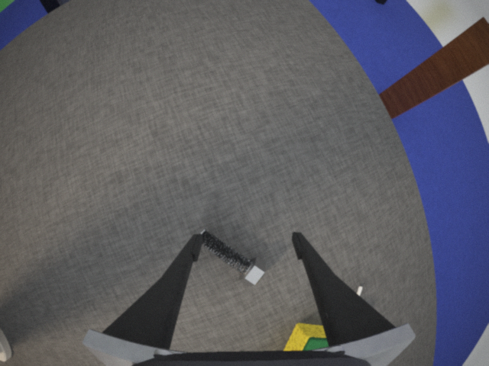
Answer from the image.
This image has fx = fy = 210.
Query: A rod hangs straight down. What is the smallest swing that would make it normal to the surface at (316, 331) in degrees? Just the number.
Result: 90
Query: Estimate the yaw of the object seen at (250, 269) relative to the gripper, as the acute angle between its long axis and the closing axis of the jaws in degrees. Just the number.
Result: 39
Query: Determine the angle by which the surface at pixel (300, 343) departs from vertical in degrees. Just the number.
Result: 1
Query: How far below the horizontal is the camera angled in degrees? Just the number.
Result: 78
